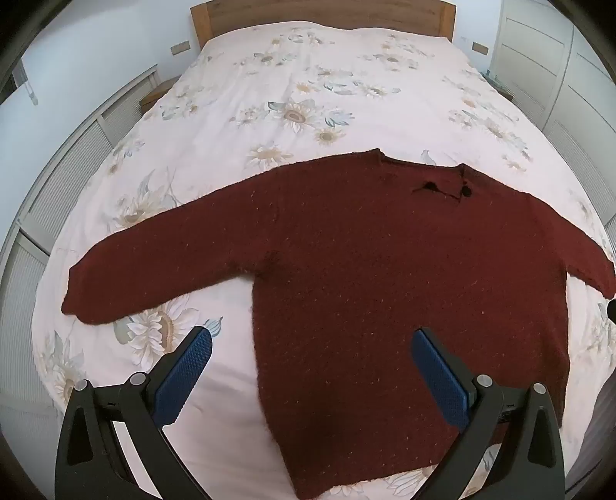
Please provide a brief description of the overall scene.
A dark red long-sleeved garment is spread out on a bed with a pale floral cover. A wooden headboard stands at the far end, and two black grippers with blue pads are visible at the lower edge of the view.
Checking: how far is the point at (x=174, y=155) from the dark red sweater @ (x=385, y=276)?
roughly 48.2 centimetres
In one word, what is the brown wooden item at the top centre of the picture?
Headboard
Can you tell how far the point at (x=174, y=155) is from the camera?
roughly 42.2 centimetres
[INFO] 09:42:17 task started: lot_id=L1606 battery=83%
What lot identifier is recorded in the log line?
L1606
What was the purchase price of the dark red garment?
The photo does not show this.
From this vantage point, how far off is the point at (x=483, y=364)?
roughly 20.1 centimetres
